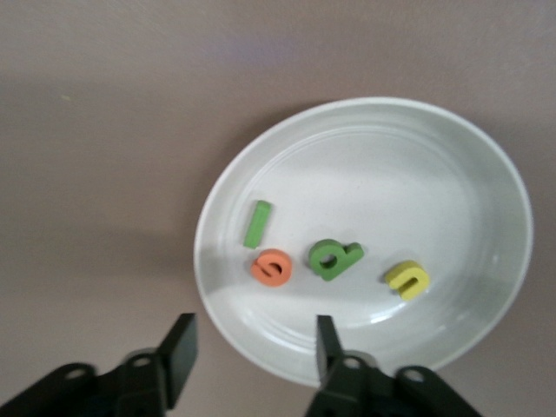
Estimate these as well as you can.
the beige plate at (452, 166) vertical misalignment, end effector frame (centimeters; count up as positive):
8
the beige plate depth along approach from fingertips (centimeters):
4
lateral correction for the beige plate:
right
